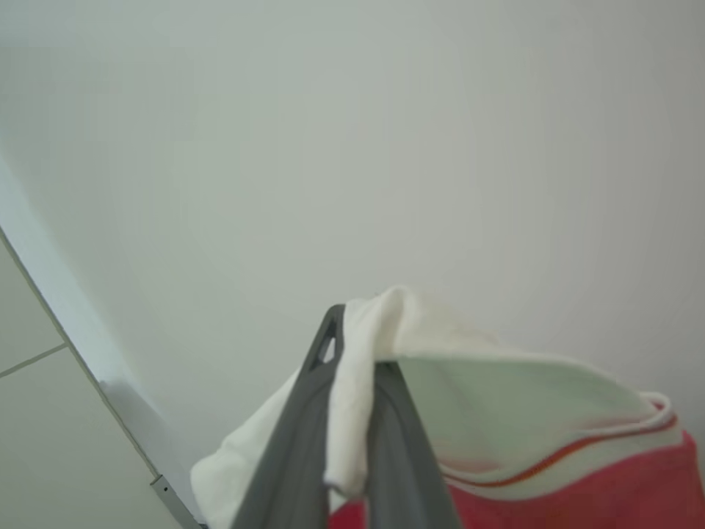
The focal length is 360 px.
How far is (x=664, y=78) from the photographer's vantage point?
0.36 metres

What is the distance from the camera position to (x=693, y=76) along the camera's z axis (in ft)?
1.15

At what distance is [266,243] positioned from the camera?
616 mm

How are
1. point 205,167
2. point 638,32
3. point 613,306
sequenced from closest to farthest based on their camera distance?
point 638,32, point 613,306, point 205,167

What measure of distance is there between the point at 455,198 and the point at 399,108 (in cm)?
14.3

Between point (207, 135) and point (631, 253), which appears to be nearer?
point (631, 253)

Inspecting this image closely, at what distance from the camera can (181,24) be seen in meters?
0.54

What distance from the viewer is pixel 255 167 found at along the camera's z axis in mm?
578

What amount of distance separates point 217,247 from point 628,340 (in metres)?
0.66

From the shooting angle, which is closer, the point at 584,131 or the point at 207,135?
the point at 584,131

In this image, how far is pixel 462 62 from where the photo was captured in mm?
440

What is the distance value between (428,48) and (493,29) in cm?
7.8

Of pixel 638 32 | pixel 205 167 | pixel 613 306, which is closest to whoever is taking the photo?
pixel 638 32

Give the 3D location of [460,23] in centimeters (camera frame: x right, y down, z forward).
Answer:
(12.9, -29.0, 42.5)

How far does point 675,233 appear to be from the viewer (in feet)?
1.34

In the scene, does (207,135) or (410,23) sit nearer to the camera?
(410,23)

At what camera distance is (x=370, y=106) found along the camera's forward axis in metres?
0.49

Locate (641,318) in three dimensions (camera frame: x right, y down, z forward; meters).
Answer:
(0.378, 0.071, 0.458)

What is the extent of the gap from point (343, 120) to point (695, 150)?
41.8cm

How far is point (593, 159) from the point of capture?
42.2cm

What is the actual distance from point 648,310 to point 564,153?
23.1 centimetres

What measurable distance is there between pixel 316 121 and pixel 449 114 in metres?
0.19

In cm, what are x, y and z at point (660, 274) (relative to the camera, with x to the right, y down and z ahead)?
(38.1, 1.2, 43.1)
